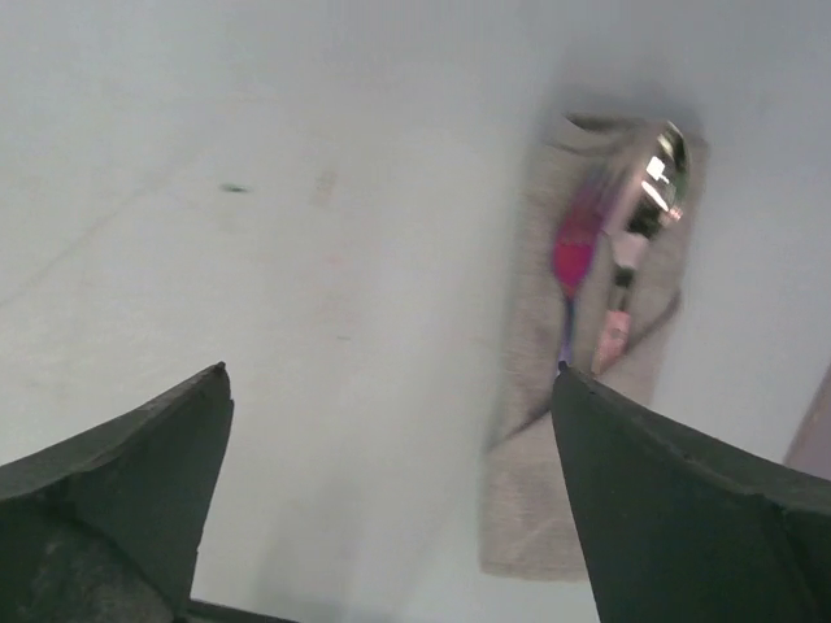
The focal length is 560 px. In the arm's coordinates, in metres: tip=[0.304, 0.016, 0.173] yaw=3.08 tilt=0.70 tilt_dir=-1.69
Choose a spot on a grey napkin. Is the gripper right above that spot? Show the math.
Grey napkin: at (527, 526)
Where the gripper would land: (378, 285)
Offset right in the picture: about 0.084 m
Offset up in the picture: about -0.136 m
Picture right, in the arm's axes = (cos(yaw), sin(yaw)) = (cos(3.08), sin(3.08)) = (-0.998, 0.062)
Picture up, in the arm's axes = (-sin(yaw), cos(yaw)) = (-0.062, -0.998)
Move = offset right * picture right + offset up * picture up = 0.084 * (-0.998, 0.062) + (-0.136) * (-0.062, -0.998) = (-0.075, 0.141) m
Target = tip + move = (0.304, 0.016) + (-0.075, 0.141) = (0.229, 0.157) m
Distance to move = sqrt((-0.075)^2 + 0.141^2) = 0.160 m
Lined up (within 0.02 m)? 0.160 >= 0.02, so no
